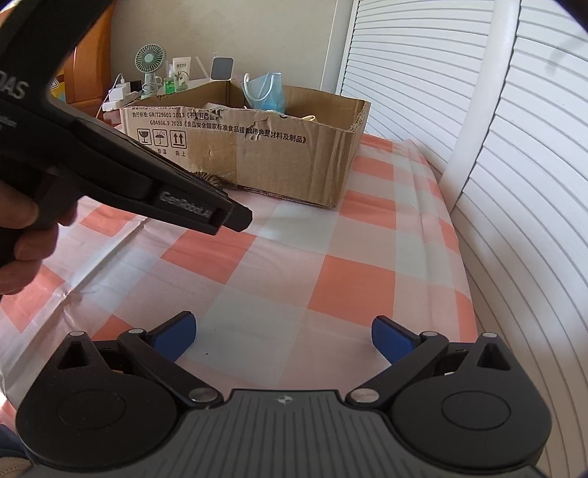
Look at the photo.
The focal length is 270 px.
Between the spot at (311, 84) and the spot at (191, 293), the one more in the foreground is the spot at (191, 293).
In this photo, of the spot at (506, 231) and the spot at (315, 62), the more distant one is the spot at (315, 62).
The spot at (149, 122) and the spot at (506, 231) are 40.9 cm apart.
Checking the spot at (67, 237) against the spot at (149, 122), the farther from the camera turns out to be the spot at (149, 122).
The actual distance between the spot at (315, 62) and the spot at (292, 319) is close to 102.5 cm.
The spot at (292, 319) appears at a camera distance of 15.8 cm.
